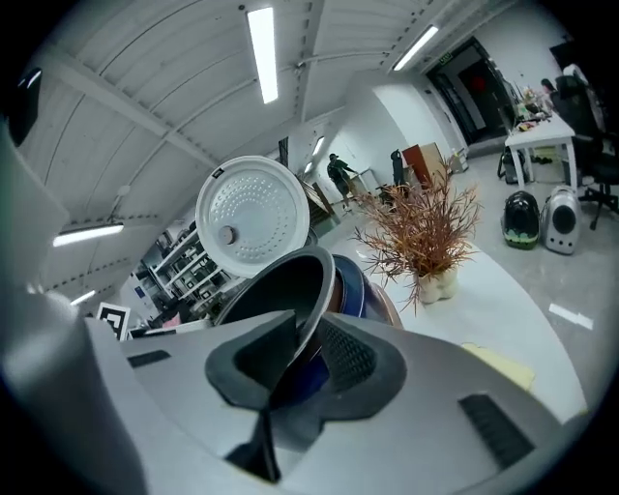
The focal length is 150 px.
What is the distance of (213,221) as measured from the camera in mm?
304

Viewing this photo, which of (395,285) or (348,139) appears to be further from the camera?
(348,139)

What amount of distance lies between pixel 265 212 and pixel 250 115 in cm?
275.9

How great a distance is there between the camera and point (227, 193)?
0.292 meters

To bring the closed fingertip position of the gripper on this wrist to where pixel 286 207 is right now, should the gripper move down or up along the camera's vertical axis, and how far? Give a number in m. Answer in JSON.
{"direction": "up", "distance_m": 0.126}

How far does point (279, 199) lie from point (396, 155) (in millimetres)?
2776

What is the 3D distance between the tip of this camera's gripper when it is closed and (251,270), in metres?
0.241

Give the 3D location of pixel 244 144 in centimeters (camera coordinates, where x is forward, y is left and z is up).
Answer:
(258.8, 135.7, 205.8)

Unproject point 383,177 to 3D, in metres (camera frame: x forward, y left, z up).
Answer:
(3.276, -1.884, 1.639)

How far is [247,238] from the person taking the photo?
31.3cm

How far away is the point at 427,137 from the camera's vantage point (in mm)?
2129

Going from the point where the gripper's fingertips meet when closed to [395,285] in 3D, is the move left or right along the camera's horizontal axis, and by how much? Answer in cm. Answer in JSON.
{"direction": "right", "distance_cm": 24.3}

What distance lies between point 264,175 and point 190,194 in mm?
3522

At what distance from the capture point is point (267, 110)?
2.006m

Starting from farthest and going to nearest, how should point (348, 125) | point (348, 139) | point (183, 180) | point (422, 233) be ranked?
point (348, 139) → point (348, 125) → point (183, 180) → point (422, 233)

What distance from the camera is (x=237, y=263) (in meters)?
0.319

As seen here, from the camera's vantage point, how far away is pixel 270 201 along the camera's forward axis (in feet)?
0.970

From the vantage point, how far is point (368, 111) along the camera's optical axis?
2334 mm

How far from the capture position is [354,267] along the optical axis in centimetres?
16.3

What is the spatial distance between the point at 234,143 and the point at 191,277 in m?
2.941

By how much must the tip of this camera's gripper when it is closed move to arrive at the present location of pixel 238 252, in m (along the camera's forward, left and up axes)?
(0.213, 0.156, 0.028)

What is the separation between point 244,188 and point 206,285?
131.81 inches

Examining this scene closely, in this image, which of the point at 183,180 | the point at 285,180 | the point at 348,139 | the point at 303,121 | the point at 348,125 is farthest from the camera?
the point at 348,139

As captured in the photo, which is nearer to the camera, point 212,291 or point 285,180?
point 285,180

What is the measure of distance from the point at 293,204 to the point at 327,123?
4690 millimetres

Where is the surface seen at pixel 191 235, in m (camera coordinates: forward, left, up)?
(2.352, 2.229, 0.130)
